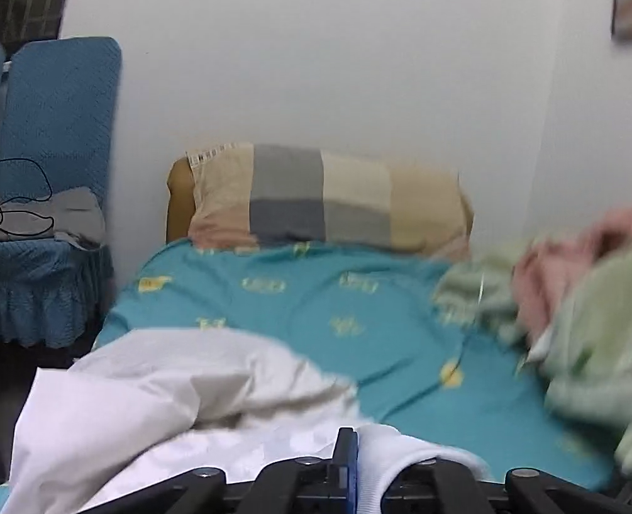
The estimated depth of the checked pillow at [326, 201] from the camera is 1083 mm.
Between the white shirt at [160, 411] and the teal bedsheet at [336, 323], the one that lies farther from the camera is the teal bedsheet.
The image puts the point at [600, 86] at a depth of 1126 mm.
Measured from the camera, the point at [183, 114] is 1242 mm away.
Of the two, the point at [31, 440] and the point at [481, 106], the one nearest the camera is the point at [31, 440].
From the lens, the point at [93, 265] is about 1028 mm away.
